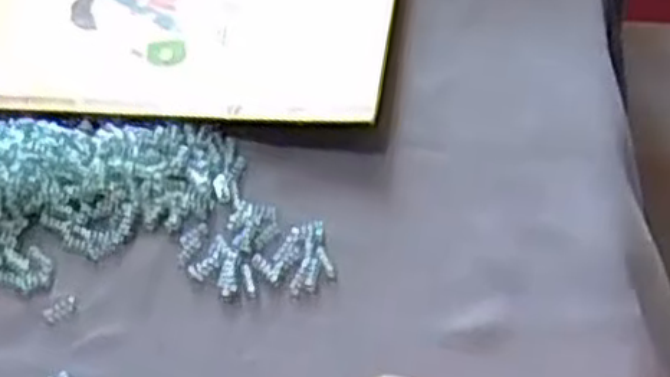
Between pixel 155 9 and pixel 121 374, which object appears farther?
pixel 155 9

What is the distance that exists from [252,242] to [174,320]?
45mm

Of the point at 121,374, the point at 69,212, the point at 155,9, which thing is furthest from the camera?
the point at 155,9

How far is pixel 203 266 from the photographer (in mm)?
412

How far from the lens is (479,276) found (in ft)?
1.318

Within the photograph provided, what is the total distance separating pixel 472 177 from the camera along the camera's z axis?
0.437 meters

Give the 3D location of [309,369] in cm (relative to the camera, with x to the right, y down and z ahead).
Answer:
(-0.9, 6.8, 38.4)

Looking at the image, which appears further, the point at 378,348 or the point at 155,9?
the point at 155,9

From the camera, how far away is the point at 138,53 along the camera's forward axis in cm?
47.9

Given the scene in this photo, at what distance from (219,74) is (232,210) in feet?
0.251

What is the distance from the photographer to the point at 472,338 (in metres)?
0.389

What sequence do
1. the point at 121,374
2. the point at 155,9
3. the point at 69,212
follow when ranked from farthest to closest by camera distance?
1. the point at 155,9
2. the point at 69,212
3. the point at 121,374

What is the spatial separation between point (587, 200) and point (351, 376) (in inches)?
4.87

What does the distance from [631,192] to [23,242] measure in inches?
10.01

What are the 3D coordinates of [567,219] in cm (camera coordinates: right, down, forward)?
(9.4, 1.2, 41.8)

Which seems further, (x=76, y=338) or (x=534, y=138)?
(x=534, y=138)

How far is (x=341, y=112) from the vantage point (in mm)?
448

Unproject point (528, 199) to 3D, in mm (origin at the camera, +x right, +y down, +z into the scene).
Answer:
(80, 4, 426)

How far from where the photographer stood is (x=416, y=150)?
44.9 centimetres

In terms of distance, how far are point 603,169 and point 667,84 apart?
1.012 metres

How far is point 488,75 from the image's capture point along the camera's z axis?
0.479m

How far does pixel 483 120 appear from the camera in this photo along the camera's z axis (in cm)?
46.2

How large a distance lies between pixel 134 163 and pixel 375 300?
122 millimetres
